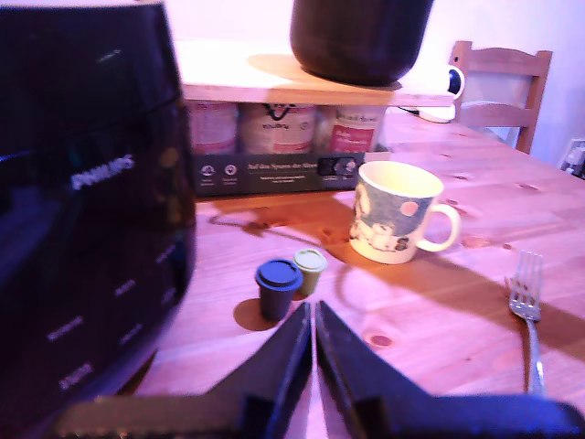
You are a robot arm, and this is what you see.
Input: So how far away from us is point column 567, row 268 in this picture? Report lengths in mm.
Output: 463 millimeters
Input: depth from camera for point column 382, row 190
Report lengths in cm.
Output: 37.4 centimeters
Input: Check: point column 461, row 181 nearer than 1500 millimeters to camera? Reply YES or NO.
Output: YES
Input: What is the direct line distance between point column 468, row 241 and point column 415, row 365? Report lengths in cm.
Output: 22.4 centimeters
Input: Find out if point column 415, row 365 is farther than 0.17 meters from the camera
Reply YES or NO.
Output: YES
